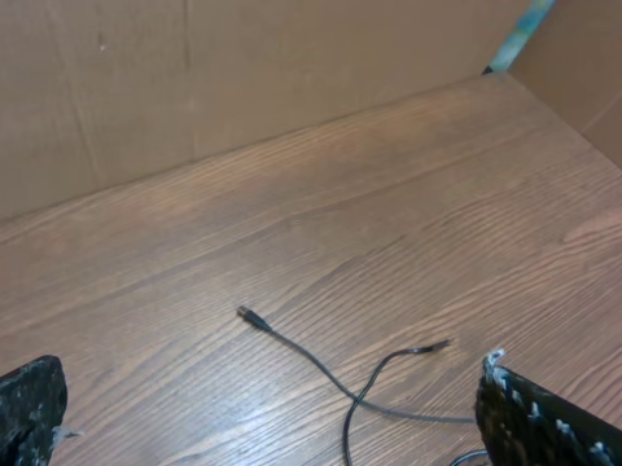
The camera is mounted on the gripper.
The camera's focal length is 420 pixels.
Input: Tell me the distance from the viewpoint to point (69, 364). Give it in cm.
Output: ~46.5 cm.
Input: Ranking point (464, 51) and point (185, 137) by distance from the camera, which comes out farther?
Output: Point (464, 51).
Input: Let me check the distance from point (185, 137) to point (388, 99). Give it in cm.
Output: ~41.1 cm.
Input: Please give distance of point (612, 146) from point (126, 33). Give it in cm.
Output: ~88.4 cm.
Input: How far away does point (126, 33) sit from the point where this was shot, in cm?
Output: ~44.6 cm.
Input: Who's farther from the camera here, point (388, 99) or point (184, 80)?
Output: Point (388, 99).
